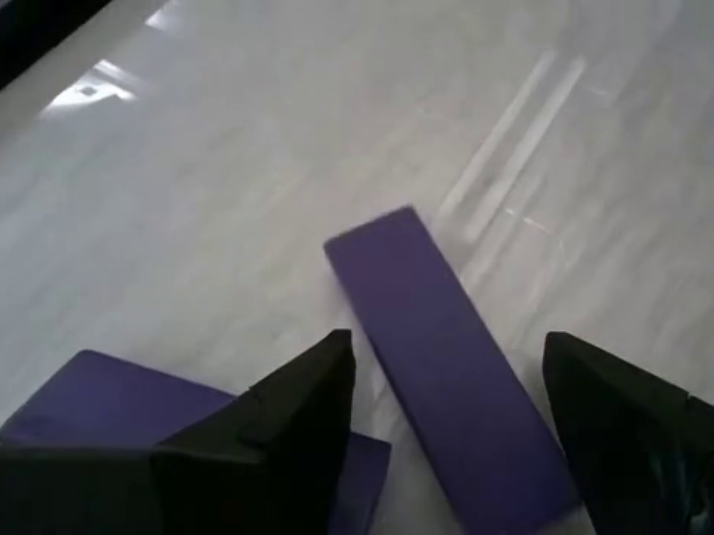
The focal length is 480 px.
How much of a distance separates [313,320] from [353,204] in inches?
1.37

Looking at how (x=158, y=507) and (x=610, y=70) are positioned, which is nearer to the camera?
(x=158, y=507)

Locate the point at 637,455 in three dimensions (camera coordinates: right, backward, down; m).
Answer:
(0.040, -0.065, 0.027)

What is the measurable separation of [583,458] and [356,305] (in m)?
0.054

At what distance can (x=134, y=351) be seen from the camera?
12.6cm

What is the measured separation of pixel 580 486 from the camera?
0.084 m

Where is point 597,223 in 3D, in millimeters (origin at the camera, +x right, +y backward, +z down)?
(64, -125, -12)

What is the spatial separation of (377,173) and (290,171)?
0.025 meters

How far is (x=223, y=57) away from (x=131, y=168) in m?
0.049

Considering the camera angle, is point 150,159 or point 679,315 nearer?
point 679,315

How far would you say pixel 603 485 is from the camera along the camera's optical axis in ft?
0.247

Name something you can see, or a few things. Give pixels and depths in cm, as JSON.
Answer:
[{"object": "long purple block", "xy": [448, 370], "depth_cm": 10.0}]

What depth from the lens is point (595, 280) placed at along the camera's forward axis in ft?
0.390

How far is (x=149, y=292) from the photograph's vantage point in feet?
0.435

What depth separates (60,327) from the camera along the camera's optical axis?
13.2 cm

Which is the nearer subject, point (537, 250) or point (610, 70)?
point (537, 250)

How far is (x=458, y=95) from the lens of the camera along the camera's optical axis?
0.147 metres

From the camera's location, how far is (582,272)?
0.120 metres
